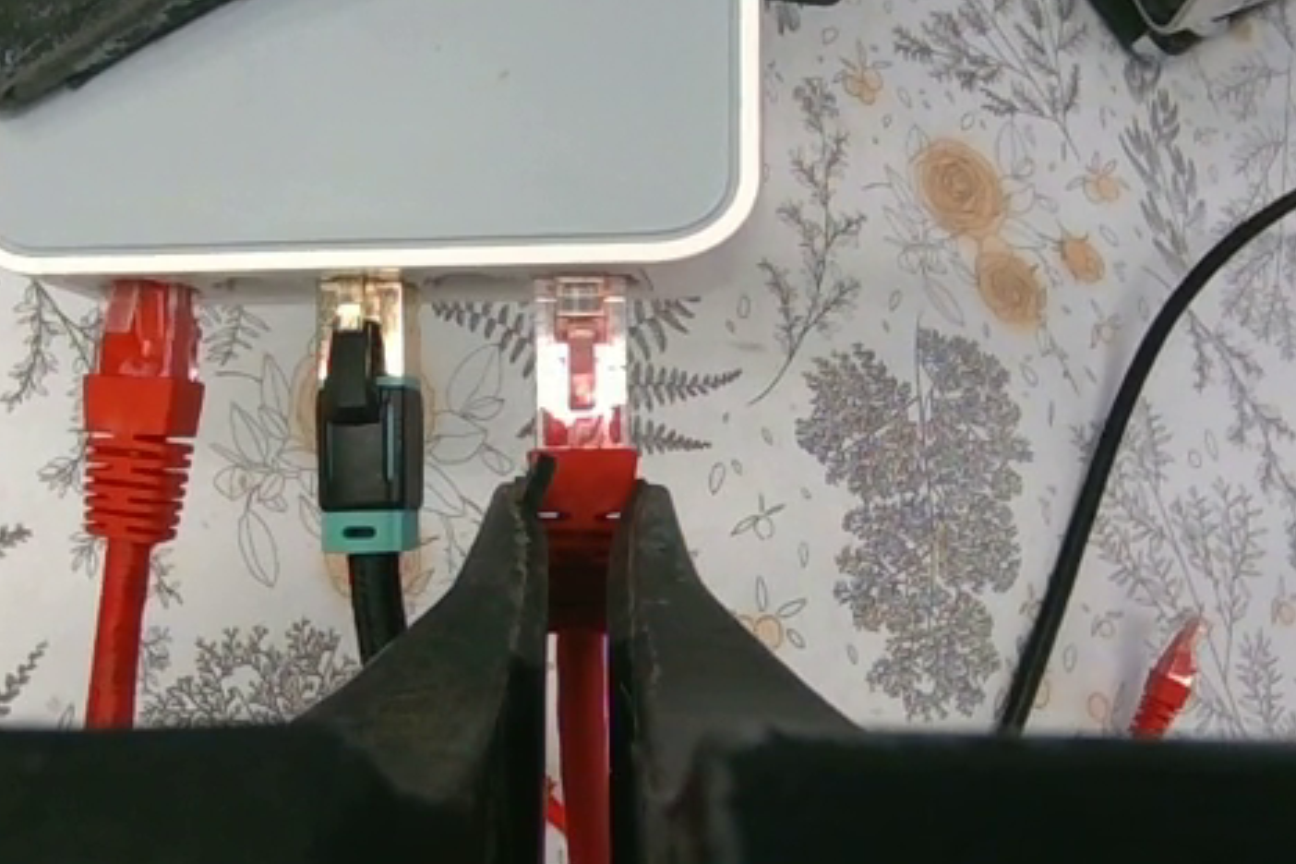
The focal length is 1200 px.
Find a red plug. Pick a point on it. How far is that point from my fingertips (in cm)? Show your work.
Where the fingertips would meet: pixel (580, 513), depth ~ 14.9 cm
Red plug: pixel (148, 364), depth ~ 15.8 cm
Forward = object depth - fingertip depth = 15.8 - 14.9 = 0.9 cm
Right of the fingertips ~ -5.7 cm
Down from the fingertips ~ -1.8 cm
Distance = sqrt(forward**2 + right**2 + down**2) = sqrt(0.9**2 + (-5.7)**2 + (-1.8)**2) = 6.0 cm
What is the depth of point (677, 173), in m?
0.141
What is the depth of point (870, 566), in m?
0.375
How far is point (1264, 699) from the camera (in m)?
0.410
